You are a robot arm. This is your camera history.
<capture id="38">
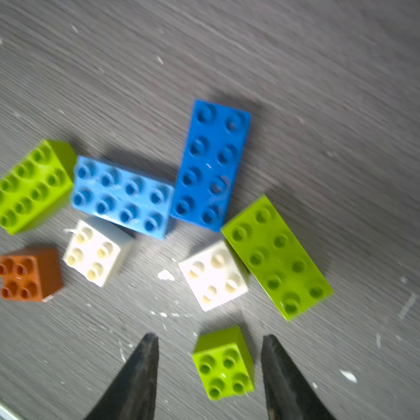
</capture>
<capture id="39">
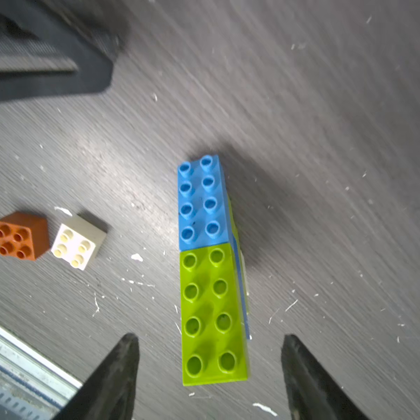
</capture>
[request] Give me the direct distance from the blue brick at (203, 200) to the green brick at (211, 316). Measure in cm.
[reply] Approximately 6.3 cm
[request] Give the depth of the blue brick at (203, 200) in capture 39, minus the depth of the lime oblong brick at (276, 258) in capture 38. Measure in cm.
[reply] 2.2 cm
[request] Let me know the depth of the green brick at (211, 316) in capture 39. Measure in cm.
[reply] Approximately 11.7 cm
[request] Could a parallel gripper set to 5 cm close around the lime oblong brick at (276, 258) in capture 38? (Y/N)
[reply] Y
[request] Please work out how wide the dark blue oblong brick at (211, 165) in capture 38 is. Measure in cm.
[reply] Approximately 3.1 cm
